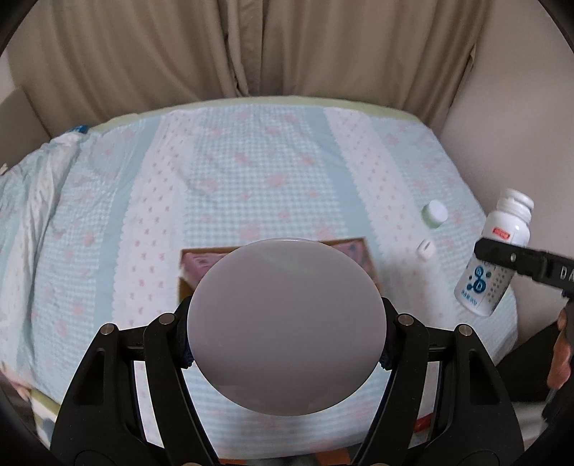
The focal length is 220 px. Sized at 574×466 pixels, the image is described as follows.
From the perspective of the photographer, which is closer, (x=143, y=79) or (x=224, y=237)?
(x=224, y=237)

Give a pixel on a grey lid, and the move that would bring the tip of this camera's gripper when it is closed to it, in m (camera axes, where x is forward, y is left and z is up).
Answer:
(286, 324), offset (-0.058, 0.000, -0.001)

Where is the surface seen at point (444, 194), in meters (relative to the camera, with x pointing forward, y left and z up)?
(0.596, -0.532, 0.101)

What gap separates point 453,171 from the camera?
0.683 metres

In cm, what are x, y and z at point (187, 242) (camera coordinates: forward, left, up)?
(43.6, 20.9, -3.8)

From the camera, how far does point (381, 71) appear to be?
25.46 inches

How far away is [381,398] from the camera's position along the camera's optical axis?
285 millimetres

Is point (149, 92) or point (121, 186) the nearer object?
point (121, 186)

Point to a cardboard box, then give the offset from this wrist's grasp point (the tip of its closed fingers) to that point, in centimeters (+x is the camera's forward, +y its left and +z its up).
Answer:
(187,280), offset (18.7, 15.7, -5.4)

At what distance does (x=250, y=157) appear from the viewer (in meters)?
0.588

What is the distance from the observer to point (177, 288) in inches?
15.05

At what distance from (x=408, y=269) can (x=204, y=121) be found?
765 mm

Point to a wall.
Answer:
[520, 108]

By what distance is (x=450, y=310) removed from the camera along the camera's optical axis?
38.6cm

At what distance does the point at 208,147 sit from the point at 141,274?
404mm

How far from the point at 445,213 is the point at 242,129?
0.668 m

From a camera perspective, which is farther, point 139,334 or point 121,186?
point 121,186

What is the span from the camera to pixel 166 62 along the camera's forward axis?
54.1cm

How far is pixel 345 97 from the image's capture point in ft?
2.522
